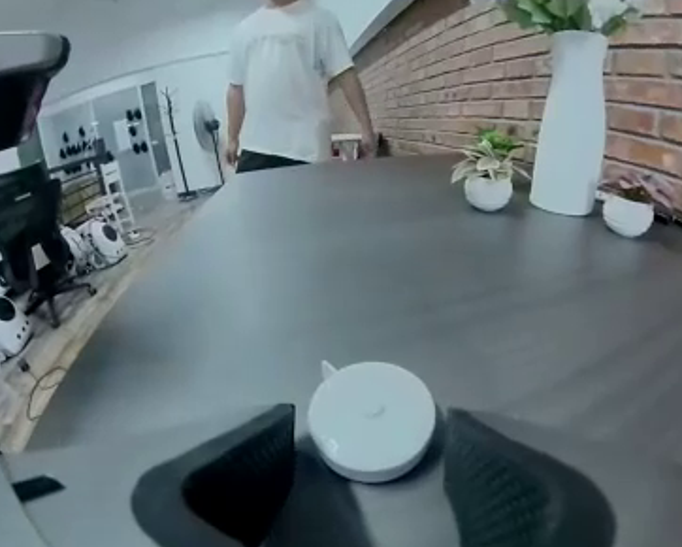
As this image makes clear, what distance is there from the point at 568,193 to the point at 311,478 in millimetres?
412

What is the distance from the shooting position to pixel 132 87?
3.433 meters

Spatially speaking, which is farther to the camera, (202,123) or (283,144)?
(202,123)

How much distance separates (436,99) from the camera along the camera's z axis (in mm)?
1056

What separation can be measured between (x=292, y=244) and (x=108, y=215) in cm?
337.8

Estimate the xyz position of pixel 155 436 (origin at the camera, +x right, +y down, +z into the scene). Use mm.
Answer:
(-86, 74, 109)

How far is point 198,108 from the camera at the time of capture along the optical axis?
3.630m

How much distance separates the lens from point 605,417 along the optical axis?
88mm

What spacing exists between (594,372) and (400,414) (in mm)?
109

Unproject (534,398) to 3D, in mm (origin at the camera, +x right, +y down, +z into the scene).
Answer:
(87, 58, 107)

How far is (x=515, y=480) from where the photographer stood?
0.171 feet

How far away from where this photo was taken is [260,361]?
0.150 m

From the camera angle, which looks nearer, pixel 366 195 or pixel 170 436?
pixel 170 436

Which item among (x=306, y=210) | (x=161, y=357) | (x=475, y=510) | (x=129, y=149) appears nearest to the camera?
(x=475, y=510)

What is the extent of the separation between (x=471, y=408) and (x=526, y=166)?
75.4cm

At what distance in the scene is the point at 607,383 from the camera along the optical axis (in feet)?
0.333

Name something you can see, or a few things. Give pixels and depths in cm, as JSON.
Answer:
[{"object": "tape measure", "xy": [370, 412], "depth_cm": 9.6}]

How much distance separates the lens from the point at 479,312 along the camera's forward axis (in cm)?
16.6
